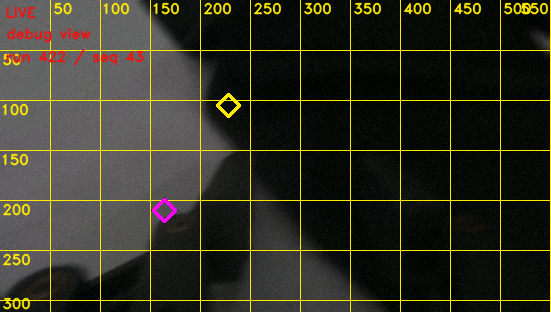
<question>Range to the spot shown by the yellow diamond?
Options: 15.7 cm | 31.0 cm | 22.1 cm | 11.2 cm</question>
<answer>11.2 cm</answer>
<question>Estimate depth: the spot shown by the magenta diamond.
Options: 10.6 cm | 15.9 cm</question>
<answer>10.6 cm</answer>
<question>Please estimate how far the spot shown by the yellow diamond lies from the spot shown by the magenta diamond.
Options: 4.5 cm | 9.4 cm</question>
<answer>4.5 cm</answer>
